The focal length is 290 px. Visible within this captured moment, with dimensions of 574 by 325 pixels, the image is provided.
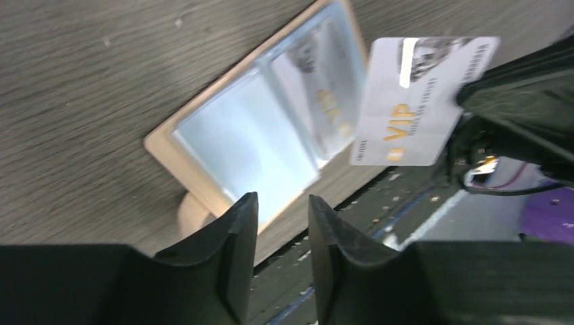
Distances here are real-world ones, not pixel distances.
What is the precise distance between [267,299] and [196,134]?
0.159 m

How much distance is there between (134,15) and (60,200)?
0.311ft

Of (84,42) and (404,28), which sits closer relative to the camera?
(84,42)

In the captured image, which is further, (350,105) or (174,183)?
(350,105)

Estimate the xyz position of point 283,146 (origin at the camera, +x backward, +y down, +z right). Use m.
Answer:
(-0.197, -0.011, -0.003)

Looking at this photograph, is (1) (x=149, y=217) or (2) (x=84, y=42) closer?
(2) (x=84, y=42)

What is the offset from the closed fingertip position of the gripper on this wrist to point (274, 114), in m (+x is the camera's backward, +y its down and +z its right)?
(-0.034, -0.049, -0.005)

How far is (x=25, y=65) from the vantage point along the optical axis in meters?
0.118

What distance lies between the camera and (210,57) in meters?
0.159

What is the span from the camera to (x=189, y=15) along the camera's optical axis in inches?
5.78

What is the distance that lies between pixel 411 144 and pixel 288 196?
0.301ft

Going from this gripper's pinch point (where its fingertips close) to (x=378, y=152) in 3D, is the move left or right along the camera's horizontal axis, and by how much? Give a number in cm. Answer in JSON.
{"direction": "right", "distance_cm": 5.8}

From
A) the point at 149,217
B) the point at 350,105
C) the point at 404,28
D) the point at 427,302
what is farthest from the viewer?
the point at 404,28

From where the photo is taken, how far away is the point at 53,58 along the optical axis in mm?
122

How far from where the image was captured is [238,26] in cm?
16.2

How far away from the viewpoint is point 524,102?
0.139 m

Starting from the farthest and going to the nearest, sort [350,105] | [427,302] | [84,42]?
1. [350,105]
2. [84,42]
3. [427,302]

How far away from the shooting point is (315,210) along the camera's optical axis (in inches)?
4.54

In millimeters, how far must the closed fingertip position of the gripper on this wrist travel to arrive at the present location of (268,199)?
58

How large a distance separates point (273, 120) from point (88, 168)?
0.102 meters

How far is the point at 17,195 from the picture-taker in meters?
0.129

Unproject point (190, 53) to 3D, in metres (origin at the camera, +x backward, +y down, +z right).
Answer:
(-0.153, -0.057, -0.051)

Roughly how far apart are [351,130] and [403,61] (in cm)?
9.5

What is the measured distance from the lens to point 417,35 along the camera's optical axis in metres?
0.252

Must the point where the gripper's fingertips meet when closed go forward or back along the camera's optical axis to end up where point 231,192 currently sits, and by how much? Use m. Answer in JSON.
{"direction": "forward", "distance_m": 0.039}

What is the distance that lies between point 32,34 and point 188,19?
0.064m

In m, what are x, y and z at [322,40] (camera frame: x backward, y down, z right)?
(-0.188, -0.080, 0.023)
